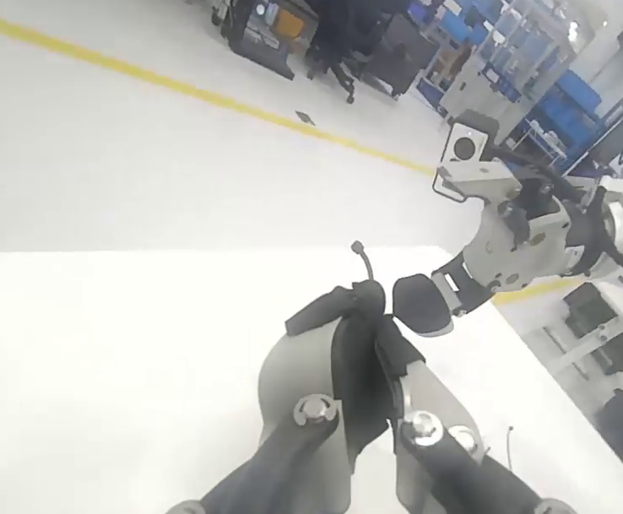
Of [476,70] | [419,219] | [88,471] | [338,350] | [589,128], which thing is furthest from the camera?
[476,70]

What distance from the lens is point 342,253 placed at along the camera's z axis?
22.70 inches

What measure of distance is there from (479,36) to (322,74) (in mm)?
2917

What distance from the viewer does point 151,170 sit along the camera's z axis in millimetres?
1636

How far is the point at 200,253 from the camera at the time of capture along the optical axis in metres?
0.431

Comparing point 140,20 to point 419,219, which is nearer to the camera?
point 140,20

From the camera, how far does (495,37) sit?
5123mm

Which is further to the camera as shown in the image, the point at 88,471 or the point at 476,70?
the point at 476,70

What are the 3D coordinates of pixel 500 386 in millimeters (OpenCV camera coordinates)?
(302, 206, 529)

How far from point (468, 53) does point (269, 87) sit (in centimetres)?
372.9

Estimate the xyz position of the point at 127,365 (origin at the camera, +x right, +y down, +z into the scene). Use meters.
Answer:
(-0.135, 0.086, 0.301)

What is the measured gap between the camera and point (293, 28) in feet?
9.862

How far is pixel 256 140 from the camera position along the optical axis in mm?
2262

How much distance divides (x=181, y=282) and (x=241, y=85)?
2.448 meters

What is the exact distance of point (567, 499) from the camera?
40.8 centimetres

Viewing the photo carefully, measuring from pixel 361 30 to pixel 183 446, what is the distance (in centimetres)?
382.7

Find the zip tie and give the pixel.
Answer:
[362,263]

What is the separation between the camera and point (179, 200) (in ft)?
5.230
